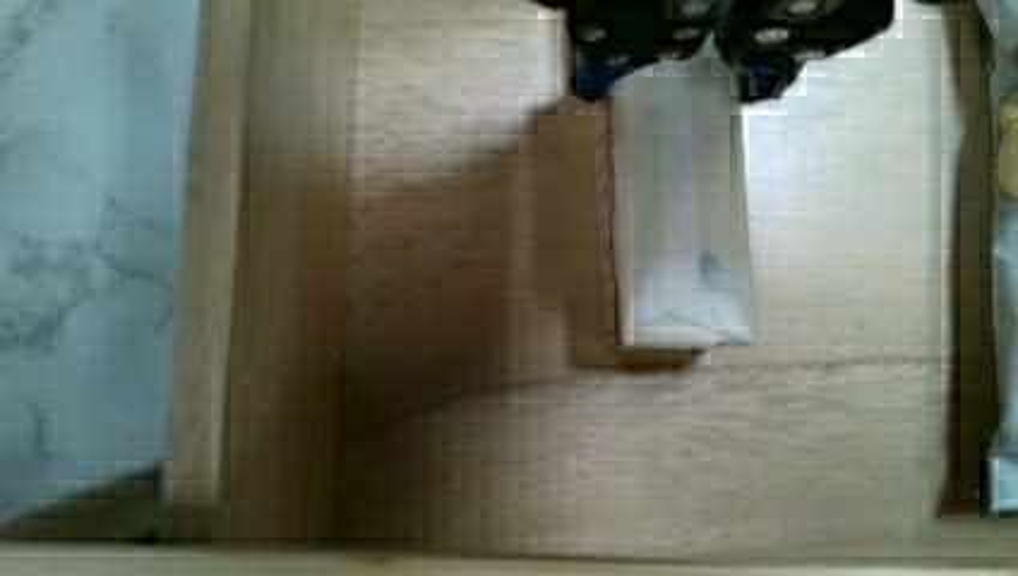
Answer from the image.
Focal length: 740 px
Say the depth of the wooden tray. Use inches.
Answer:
7.8
